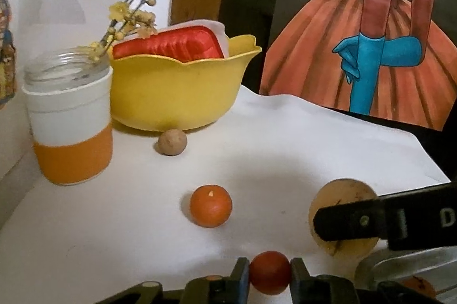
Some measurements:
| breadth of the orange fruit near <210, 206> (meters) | 0.032 |
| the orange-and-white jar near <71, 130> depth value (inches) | 7.5 |
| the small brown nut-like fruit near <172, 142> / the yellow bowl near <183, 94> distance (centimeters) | 4.8 |
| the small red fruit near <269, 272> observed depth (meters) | 0.137 |
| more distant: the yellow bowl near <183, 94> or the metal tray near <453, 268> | yellow bowl |
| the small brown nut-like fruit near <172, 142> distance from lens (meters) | 0.273 |
